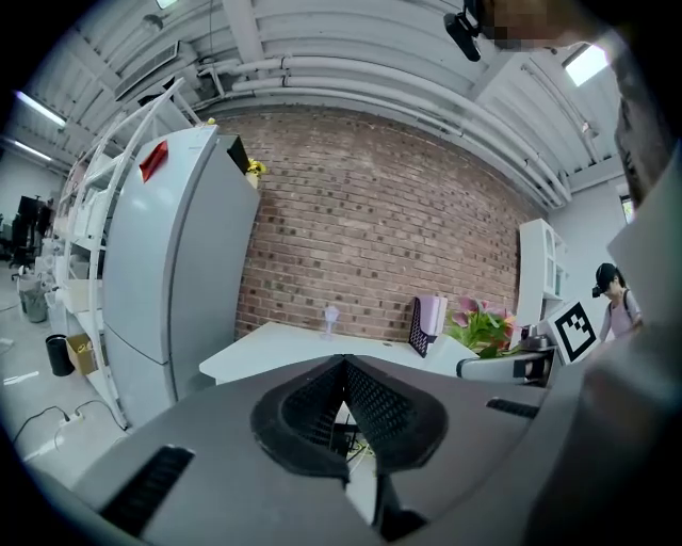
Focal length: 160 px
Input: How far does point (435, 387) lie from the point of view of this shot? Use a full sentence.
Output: The depth of point (435, 387) is 62 millimeters.
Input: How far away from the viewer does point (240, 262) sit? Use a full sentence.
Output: Point (240, 262) appears at a camera distance of 852 millimeters.
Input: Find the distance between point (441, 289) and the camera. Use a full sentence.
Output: The picture puts point (441, 289) at a depth of 1032 millimeters.
